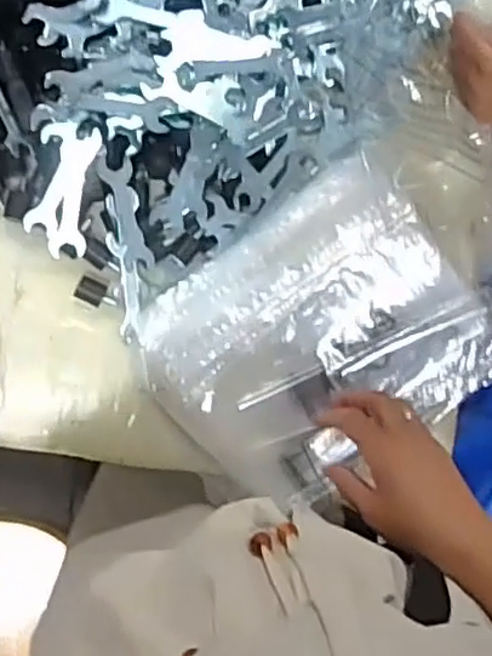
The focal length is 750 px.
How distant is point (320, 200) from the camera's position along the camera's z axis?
60.6 cm

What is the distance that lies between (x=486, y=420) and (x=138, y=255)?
707 mm

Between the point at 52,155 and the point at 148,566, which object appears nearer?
the point at 148,566

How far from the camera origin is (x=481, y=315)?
65.6cm

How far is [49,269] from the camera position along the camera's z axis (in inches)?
23.37

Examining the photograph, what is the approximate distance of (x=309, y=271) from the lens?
0.607 metres

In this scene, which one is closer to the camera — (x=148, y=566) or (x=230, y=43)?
(x=148, y=566)

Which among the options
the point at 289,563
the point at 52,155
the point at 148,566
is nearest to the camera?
the point at 289,563

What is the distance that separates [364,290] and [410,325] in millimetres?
53

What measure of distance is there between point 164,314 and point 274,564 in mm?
218

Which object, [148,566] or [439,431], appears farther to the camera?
[439,431]

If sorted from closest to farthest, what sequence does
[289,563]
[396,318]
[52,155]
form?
[289,563] → [52,155] → [396,318]

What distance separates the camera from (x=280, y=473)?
0.629 m

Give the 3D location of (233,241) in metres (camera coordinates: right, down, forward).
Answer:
(-0.011, -0.072, 0.609)

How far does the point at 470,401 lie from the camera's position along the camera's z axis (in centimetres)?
115.9

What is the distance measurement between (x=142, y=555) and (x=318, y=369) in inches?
8.21

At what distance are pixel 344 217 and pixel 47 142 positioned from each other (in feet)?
0.801

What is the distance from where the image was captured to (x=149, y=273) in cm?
61.2

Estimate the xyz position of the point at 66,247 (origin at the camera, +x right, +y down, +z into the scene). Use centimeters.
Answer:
(-14.5, -6.5, 58.9)

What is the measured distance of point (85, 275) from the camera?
598mm

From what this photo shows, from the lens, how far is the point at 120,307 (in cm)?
60.3

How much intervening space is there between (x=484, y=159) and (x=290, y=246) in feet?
0.628

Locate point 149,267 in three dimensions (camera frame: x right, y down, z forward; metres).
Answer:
(-0.079, -0.050, 0.601)
